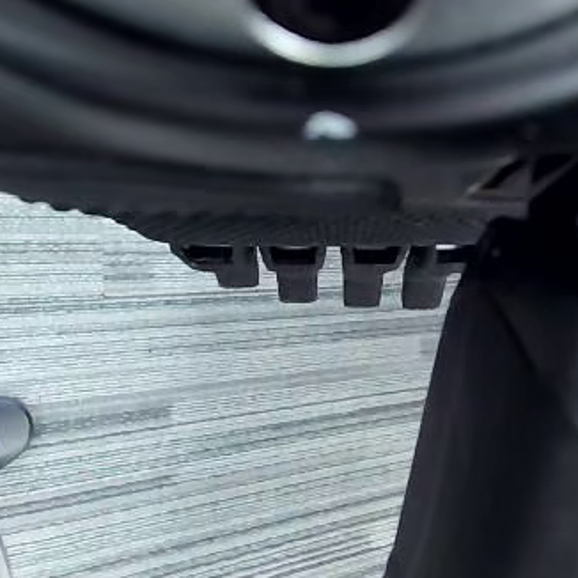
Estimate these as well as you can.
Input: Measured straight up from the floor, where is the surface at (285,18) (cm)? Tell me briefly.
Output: It's 53.9 cm up.
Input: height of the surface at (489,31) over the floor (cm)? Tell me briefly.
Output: Its height is 54.6 cm.
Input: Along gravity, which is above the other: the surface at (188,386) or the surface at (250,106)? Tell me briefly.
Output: It's the surface at (250,106).
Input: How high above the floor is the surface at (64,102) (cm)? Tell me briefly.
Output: It's 52.6 cm up.
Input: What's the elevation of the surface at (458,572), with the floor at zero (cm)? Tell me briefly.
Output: It's 53.4 cm up.
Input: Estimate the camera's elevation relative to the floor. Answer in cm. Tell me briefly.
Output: It's 58.2 cm up.
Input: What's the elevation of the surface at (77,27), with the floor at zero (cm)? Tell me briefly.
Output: Its height is 53.2 cm.
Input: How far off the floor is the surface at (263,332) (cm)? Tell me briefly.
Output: Its height is 0.0 cm.
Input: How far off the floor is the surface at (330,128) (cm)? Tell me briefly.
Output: Its height is 53.5 cm.
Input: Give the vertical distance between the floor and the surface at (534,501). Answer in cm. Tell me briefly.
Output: It's 54.3 cm up.
